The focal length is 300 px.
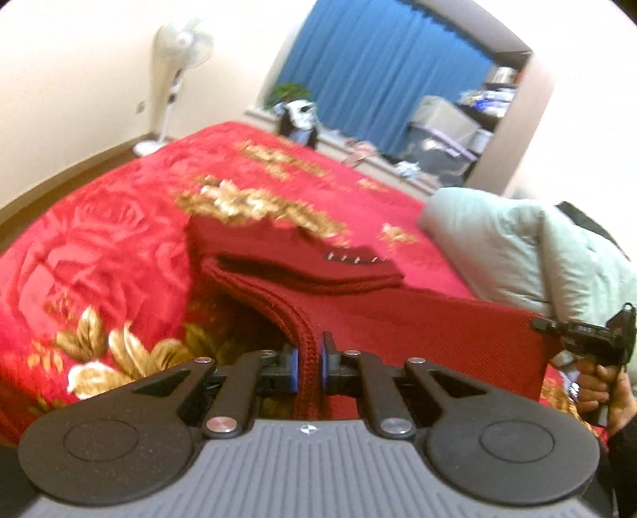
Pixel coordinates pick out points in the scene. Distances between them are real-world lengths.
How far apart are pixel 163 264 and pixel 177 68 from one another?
75.57 inches

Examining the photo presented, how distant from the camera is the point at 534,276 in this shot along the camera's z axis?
2.767 ft

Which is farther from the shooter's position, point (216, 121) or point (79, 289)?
point (216, 121)

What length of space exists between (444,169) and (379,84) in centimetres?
102.5

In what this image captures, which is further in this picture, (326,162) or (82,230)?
(326,162)

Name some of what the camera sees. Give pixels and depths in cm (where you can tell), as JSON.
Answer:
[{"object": "dark red knitted garment", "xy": [398, 319]}, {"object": "red floral blanket", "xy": [119, 239], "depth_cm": 45.0}, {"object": "standing fan", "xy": [175, 80], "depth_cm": 163.5}]

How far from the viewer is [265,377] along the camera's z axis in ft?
0.315

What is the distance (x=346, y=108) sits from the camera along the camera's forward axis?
8.291ft

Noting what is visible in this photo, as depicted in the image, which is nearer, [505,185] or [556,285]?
[556,285]

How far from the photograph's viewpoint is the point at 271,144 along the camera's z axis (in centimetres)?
143.7

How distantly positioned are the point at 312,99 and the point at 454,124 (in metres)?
1.333

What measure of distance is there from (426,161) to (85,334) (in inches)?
99.31

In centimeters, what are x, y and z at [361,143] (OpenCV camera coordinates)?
(40.9, -100.2, 225.4)

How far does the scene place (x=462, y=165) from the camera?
222.3cm

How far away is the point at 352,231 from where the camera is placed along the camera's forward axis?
937mm

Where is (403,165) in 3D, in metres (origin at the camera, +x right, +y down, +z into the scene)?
(0.750, -0.827, 2.249)

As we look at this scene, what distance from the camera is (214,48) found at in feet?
5.391

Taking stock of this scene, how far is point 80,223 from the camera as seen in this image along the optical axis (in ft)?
1.411
